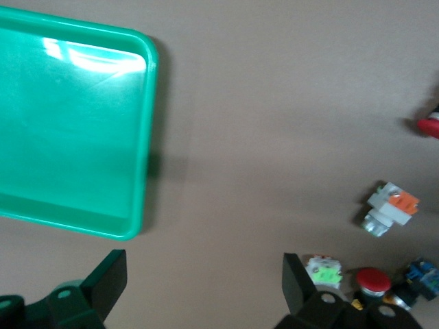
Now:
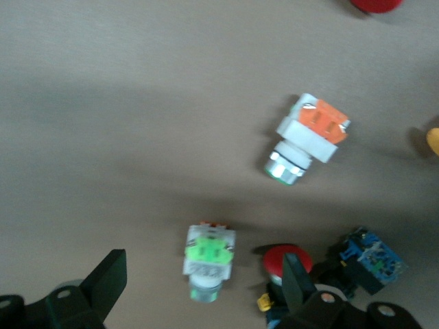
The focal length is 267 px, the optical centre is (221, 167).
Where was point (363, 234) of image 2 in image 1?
[422, 262]
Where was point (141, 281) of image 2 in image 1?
[270, 291]
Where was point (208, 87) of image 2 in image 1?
[327, 176]
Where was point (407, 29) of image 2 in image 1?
out of view
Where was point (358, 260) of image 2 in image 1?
[421, 280]
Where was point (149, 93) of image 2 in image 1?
[289, 180]
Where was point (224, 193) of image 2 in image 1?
[331, 237]
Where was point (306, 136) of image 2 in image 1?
[393, 210]
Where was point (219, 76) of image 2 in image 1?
[334, 170]
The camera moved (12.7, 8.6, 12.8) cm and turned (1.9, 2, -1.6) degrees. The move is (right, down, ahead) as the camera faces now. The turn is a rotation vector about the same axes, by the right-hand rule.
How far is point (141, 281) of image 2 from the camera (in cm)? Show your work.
Match in image 1: (270, 291)
Lens distortion: small
Without the rotation = (270, 291) rotated by (-1.9, -2, 1.6) degrees = (258, 302)
Disparity in x = 258 - 141 = 117 px
Pixels from centre = 258 - 221 = 37 px
Depth = (focal length * move right - pixels from centre * move ahead) / disparity = (267 * 12.7 - 37 * 12.8) / 117 = (3390.9 - 473.6) / 117 = 2917.3 / 117 = 24.9 cm
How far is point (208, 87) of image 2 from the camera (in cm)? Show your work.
Match in image 1: (327, 176)
Lens distortion: small
Without the rotation = (327, 176) rotated by (-1.9, -2, 1.6) degrees = (316, 187)
Disparity in x = 316 - 208 = 108 px
Pixels from centre = 316 - 221 = 95 px
Depth = (focal length * move right - pixels from centre * move ahead) / disparity = (267 * 12.7 - 95 * 12.8) / 108 = (3390.9 - 1216) / 108 = 2174.9 / 108 = 20.1 cm
